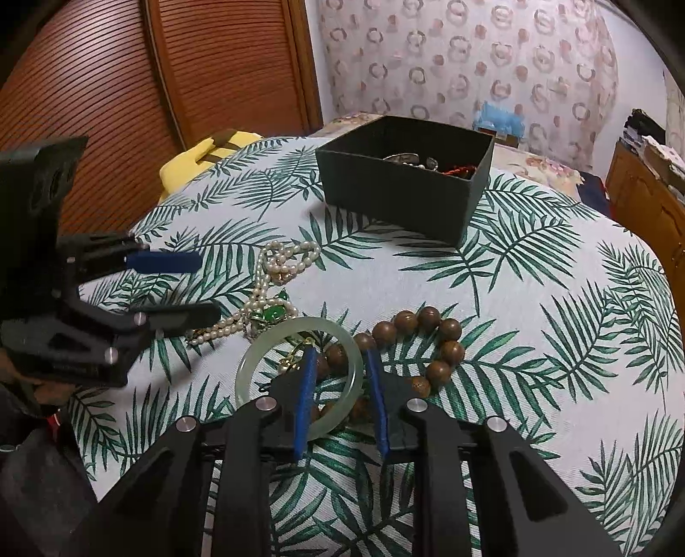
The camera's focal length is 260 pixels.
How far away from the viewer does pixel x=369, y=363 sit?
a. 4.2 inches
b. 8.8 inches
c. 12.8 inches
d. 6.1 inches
a
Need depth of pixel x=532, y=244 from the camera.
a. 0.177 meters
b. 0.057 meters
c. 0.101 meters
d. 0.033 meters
a
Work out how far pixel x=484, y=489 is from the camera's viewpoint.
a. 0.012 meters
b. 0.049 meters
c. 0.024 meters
b
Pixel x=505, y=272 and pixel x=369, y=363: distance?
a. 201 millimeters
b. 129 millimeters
b
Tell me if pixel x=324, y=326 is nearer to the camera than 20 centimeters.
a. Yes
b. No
a
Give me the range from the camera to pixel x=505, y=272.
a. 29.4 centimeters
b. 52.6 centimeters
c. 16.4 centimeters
c
